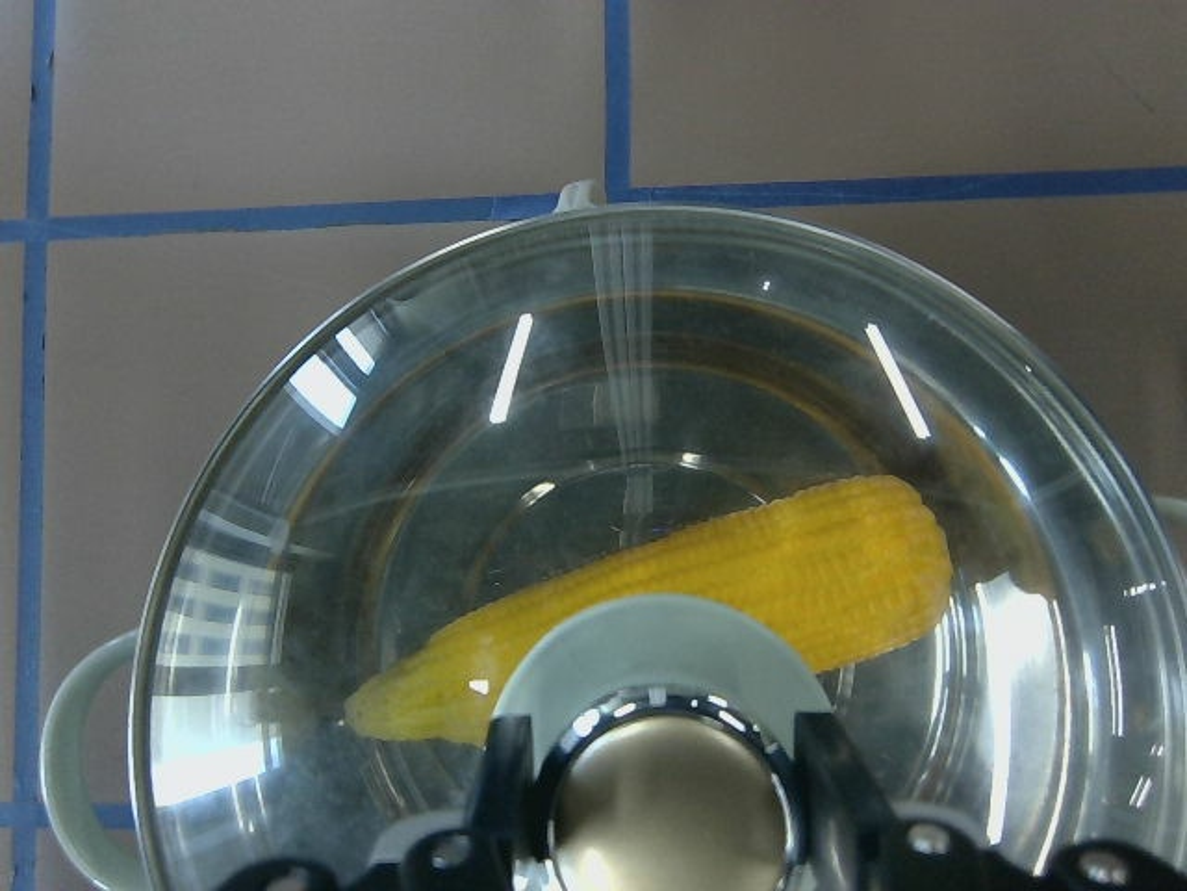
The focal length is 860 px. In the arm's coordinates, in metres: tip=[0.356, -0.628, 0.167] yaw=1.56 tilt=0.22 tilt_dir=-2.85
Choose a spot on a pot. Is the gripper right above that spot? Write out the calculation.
Pot: at (579, 385)
Going straight down, the gripper lands at: (662, 762)
Offset right in the image ≈ -0.023 m
Offset up in the image ≈ 0.087 m
Image right, in the arm's axes = (cos(yaw), sin(yaw)) = (cos(1.56), sin(1.56)) = (0.011, 1.000)
Image up, in the arm's axes = (-sin(yaw), cos(yaw)) = (-1.000, 0.011)
Move = offset right · image right + offset up · image up = -0.023 · (0.011, 1.000) + 0.087 · (-1.000, 0.011) = (-0.087, -0.022) m
New position = tip + move = (0.356, -0.628) + (-0.087, -0.022) = (0.269, -0.650) m
Length of the move = √((-0.087)² + (-0.022)²) = 0.090 m
Lined up (within 0.02 m)? 0.090 ≥ 0.02, so no
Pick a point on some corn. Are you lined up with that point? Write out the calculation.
Corn: at (839, 565)
Going straight down, the gripper lands at: (662, 762)
Offset right in the image ≈ 0.049 m
Offset up in the image ≈ 0.035 m
Image right, in the arm's axes = (cos(yaw), sin(yaw)) = (cos(1.56), sin(1.56)) = (0.011, 1.000)
Image up, in the arm's axes = (-sin(yaw), cos(yaw)) = (-1.000, 0.011)
Move = offset right · image right + offset up · image up = 0.049 · (0.011, 1.000) + 0.035 · (-1.000, 0.011) = (-0.034, 0.049) m
New position = tip + move = (0.356, -0.628) + (-0.034, 0.049) = (0.322, -0.579) m
Length of the move = √((-0.034)² + 0.049²) = 0.060 m
Lined up (within 0.02 m)? 0.060 ≥ 0.02, so no
